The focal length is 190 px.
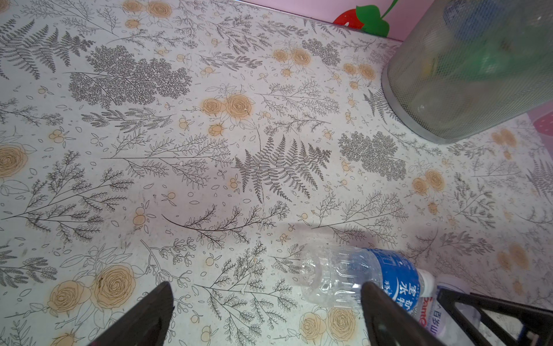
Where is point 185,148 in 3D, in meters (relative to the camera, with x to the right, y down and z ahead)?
(-0.115, -0.040, 0.264)

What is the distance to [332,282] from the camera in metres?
0.194

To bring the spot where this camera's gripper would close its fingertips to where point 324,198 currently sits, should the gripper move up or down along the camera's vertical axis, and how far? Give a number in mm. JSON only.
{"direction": "up", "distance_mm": 24}

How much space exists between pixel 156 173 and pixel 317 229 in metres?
0.222

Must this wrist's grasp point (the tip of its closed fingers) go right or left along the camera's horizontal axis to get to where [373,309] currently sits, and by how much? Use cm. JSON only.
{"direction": "right", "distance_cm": 4.5}

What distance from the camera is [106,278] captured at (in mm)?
201

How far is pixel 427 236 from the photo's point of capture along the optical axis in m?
0.299

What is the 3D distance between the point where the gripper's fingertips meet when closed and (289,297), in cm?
16.0

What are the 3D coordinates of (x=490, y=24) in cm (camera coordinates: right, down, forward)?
(27.1, -17.8, 23.8)

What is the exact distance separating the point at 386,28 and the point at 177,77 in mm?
494

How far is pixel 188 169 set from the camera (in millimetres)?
256

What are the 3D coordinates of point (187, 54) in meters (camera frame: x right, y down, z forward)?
(-0.134, -0.191, 0.316)

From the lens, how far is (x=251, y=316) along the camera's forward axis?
0.712 feet

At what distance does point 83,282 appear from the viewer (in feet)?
0.644

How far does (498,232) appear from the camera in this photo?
33.0cm

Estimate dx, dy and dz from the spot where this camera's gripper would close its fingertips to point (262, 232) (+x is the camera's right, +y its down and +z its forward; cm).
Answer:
(-0.9, 1.4, 15.4)

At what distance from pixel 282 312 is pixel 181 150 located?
22.9 centimetres

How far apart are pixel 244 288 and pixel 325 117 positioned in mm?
275

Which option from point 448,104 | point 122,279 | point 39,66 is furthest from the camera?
point 448,104

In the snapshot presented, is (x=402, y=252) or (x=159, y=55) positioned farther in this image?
(x=159, y=55)

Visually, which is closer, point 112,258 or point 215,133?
point 112,258

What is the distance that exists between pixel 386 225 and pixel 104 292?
1.181 feet

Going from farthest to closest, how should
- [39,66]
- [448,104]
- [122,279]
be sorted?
[448,104], [39,66], [122,279]

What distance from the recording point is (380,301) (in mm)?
79

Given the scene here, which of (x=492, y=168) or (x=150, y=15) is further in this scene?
(x=492, y=168)

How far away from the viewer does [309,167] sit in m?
0.294

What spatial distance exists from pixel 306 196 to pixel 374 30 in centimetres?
45.7
